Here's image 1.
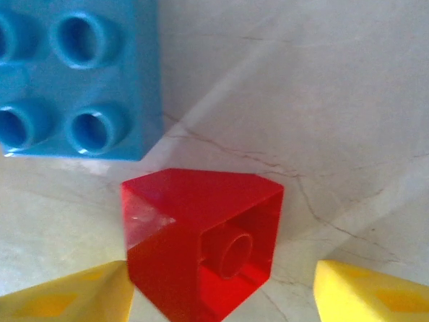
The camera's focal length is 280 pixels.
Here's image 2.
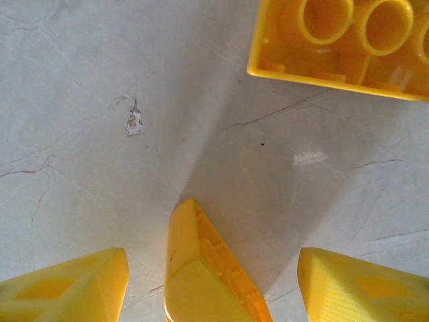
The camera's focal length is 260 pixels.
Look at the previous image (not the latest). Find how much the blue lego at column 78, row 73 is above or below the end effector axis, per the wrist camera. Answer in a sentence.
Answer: You need 0.065 m up.
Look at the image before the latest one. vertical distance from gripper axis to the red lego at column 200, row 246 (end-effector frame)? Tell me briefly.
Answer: A correction of 0.034 m up.
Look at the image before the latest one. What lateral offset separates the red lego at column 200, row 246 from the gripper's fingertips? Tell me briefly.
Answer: 0.005 m to the left or so.
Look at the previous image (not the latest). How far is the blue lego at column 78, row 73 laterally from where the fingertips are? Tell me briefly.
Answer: 0.028 m to the left, roughly.
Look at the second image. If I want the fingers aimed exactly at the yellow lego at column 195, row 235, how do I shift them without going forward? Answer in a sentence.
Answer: Go 0.005 m to the left and 0.020 m up.
